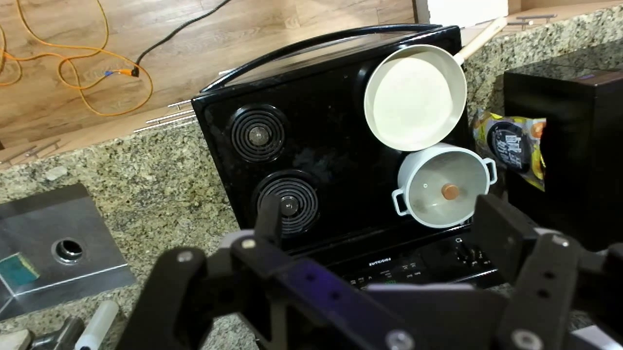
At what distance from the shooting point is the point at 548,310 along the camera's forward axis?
0.262 feet

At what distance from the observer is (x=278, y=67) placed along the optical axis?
0.992 metres

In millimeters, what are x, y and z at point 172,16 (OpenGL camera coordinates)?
(-656, 739, -1654)

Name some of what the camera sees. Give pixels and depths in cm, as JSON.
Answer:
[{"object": "black stove", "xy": [336, 160], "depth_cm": 105.5}, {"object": "lidded pot", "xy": [428, 194], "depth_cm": 103.3}, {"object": "sink", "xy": [44, 233], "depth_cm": 117.2}, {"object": "cream pan", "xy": [413, 102], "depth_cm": 100.7}]

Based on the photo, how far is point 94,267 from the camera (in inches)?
48.35

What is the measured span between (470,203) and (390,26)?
22.18 inches

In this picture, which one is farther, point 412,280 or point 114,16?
point 114,16

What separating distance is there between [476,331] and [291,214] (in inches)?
39.97

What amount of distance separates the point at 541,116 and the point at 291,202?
2.406ft

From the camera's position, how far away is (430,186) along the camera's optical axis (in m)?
1.030

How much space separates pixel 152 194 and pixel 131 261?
24.8cm

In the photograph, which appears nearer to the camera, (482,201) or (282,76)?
(482,201)

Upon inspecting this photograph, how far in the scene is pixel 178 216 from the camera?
1.109 m

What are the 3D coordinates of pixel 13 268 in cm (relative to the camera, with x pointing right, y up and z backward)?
(-101.3, -31.3, -120.5)

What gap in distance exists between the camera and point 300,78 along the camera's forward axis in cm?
96.0

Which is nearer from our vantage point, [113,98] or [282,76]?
[282,76]

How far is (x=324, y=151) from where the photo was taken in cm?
104.1

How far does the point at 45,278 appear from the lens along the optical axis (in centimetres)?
123.2
